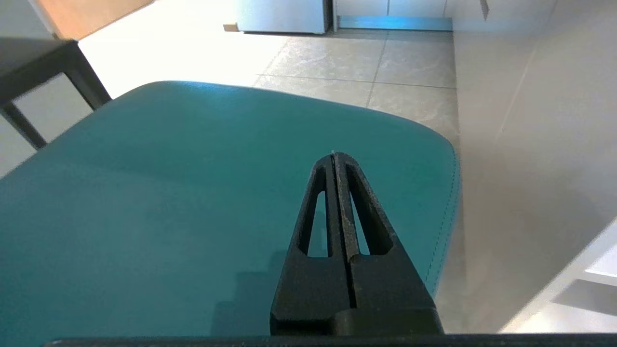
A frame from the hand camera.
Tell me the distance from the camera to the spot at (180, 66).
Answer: 186.3 centimetres or so.
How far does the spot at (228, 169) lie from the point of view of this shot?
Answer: Somewhere near 26.7 centimetres.
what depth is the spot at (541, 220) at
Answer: The depth is 39.1 centimetres.
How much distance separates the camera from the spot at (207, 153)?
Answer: The depth is 28.3 centimetres.
